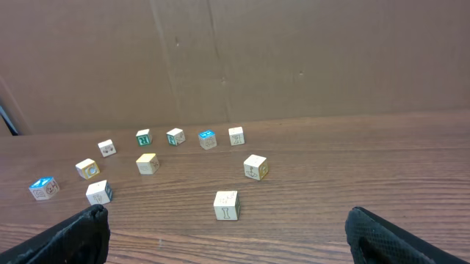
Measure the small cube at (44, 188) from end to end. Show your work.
Real span ~ 4.1 cm
Endpoints: (38, 180), (51, 197)
Span in the image = sqrt((51 - 38)**2 + (197 - 180)**2) = 21 px
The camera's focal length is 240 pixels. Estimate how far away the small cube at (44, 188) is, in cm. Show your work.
Distance = focal length * real span / span in the image = 240 * 4.1 / 21 = 46.9 cm
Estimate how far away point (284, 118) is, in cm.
62.6
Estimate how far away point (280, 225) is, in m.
0.317
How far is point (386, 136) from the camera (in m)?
0.471
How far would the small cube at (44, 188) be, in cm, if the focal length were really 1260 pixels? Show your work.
Distance = focal length * real span / span in the image = 1260 * 4.1 / 21 = 246.0 cm
